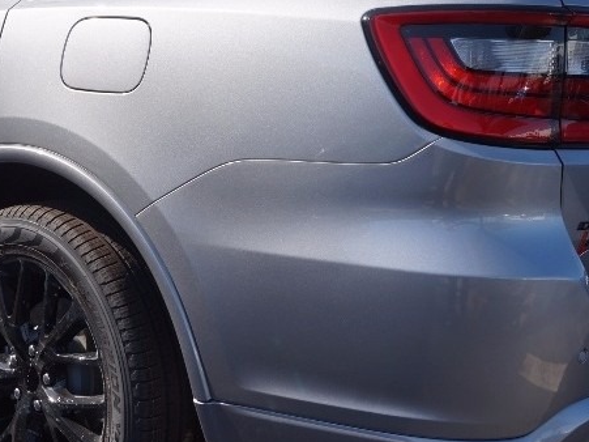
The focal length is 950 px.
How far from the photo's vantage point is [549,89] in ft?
5.69

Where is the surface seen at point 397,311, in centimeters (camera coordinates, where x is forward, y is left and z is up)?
(170, -18, -16)

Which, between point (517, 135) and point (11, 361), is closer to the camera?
point (517, 135)

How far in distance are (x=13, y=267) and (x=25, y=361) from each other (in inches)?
8.9

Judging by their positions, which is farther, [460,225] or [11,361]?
[11,361]

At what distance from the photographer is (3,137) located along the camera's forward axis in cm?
219

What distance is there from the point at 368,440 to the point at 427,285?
0.33 meters

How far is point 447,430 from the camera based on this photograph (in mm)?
1742

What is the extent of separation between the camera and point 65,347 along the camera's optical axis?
2.18 meters

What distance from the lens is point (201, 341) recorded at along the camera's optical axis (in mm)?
1916

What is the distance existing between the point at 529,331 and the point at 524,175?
266mm

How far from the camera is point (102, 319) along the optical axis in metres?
2.02

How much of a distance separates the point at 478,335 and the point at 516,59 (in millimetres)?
487

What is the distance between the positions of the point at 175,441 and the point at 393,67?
36.3 inches

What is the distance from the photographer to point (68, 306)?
2174mm

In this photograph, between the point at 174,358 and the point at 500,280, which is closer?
the point at 500,280

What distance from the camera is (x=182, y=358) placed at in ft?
6.67

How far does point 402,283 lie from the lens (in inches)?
66.4

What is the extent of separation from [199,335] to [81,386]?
43cm

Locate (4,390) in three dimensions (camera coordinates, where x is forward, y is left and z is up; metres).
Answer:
(2.32, 0.72, -0.42)

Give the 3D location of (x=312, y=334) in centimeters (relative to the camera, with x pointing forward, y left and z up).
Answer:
(178, -3, -21)
